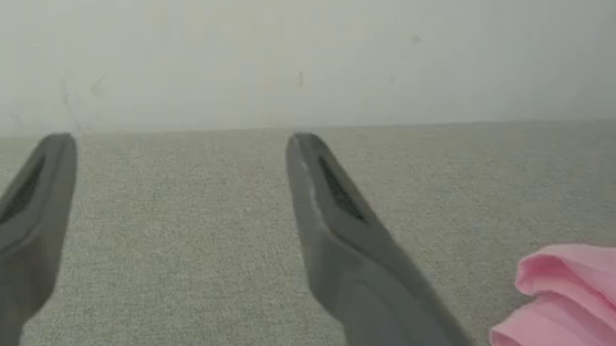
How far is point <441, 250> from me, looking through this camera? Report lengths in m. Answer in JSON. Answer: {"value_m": 0.35}
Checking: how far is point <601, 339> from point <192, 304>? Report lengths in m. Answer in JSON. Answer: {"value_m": 0.18}
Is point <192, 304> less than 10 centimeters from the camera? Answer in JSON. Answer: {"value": false}
